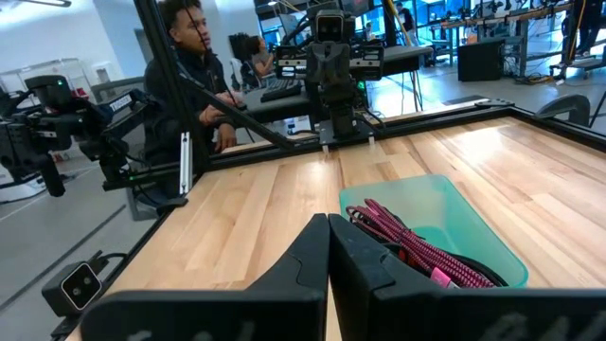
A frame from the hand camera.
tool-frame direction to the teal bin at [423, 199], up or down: down
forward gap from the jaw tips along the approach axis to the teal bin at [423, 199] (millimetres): 297
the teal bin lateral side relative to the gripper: right
